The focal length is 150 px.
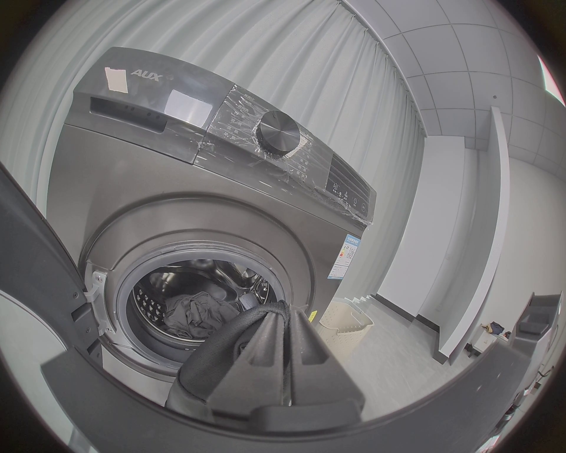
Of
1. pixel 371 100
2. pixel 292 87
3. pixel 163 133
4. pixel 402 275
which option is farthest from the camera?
pixel 402 275

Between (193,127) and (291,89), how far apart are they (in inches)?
34.32

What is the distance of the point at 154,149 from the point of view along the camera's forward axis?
130 millimetres

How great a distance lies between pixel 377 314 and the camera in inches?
60.93

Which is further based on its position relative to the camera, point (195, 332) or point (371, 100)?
point (371, 100)

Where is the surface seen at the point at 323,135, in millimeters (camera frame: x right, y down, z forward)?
(252, -557, 847)

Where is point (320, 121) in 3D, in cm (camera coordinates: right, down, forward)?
(23.4, -64.3, 81.6)

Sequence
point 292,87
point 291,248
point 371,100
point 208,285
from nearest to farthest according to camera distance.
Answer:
point 291,248 → point 208,285 → point 292,87 → point 371,100

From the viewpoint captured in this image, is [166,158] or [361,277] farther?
[361,277]

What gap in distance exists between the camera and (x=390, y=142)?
1.217 meters

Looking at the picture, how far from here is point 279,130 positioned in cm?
18.0

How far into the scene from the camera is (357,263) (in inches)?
56.50

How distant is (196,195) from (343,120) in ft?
3.680

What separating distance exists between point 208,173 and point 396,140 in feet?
6.256

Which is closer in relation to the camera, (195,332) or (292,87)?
(195,332)

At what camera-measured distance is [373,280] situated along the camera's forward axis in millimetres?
1780

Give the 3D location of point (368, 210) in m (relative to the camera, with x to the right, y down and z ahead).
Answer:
(0.200, -0.036, 0.330)

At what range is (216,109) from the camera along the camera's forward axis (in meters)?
0.146

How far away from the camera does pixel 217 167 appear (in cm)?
17.0

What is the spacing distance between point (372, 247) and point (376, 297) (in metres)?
1.122

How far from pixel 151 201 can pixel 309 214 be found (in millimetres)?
230

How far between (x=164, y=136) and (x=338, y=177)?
27.2 cm

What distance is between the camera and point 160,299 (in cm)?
39.9
